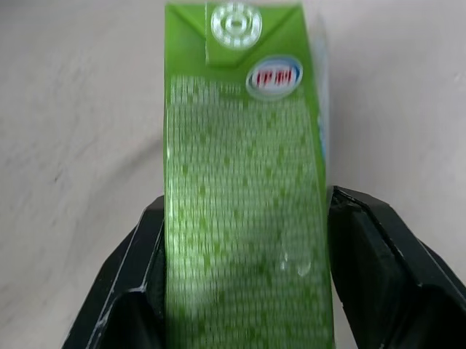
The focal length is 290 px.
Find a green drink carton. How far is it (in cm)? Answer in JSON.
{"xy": [248, 272], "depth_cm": 6.4}
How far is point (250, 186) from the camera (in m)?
0.068
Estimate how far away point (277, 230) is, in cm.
6.6
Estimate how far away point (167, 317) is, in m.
0.061
